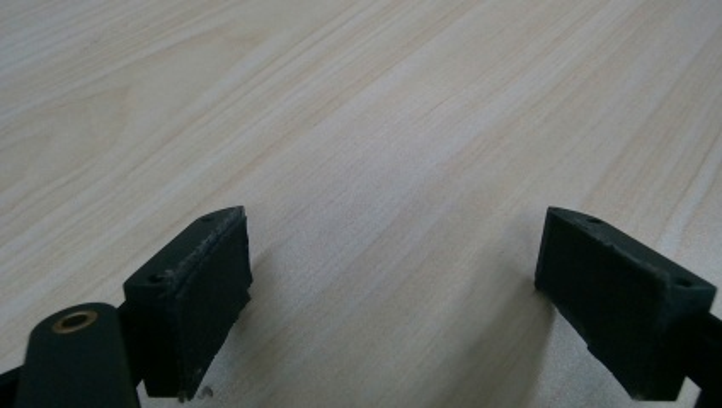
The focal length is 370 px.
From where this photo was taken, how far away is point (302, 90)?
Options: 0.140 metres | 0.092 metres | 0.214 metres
0.140 metres
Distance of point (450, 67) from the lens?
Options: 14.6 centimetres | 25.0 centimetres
14.6 centimetres
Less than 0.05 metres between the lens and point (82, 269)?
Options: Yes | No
No
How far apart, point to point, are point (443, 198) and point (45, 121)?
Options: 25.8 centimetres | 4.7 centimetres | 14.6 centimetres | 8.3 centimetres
14.6 centimetres
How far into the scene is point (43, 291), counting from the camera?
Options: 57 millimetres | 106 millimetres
106 millimetres
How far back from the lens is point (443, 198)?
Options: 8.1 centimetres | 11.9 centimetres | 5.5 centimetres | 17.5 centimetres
11.9 centimetres
